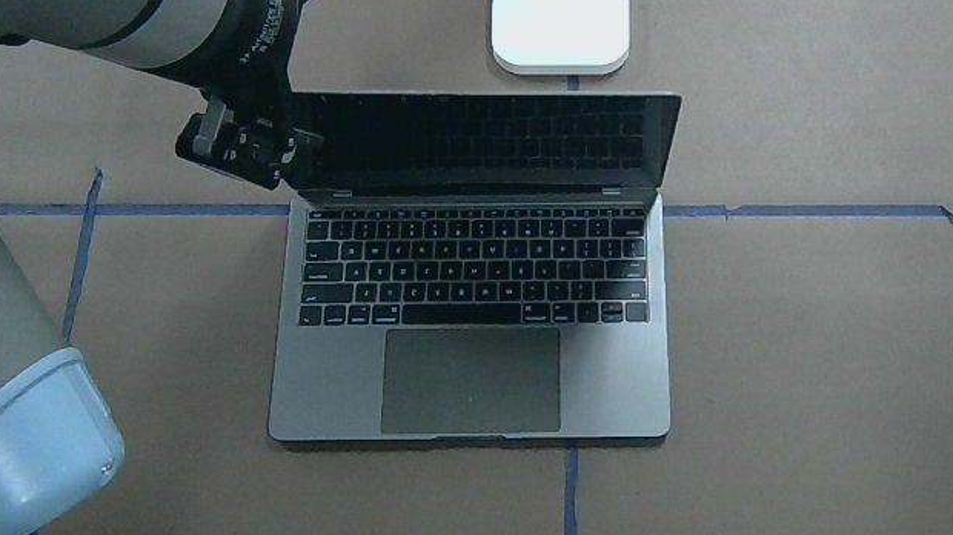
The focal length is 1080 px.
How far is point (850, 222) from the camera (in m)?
0.897
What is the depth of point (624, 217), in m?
0.889
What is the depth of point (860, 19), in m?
0.971
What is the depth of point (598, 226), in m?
0.887
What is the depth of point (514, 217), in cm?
88.8
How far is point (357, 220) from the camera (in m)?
0.886
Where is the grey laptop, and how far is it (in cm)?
(457, 263), 86.7 cm
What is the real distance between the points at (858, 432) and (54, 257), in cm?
66.2
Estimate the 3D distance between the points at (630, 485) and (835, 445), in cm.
16.1
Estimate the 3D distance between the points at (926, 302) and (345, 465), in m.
0.479
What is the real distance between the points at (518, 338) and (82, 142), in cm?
42.0
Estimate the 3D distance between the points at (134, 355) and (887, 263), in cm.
61.1
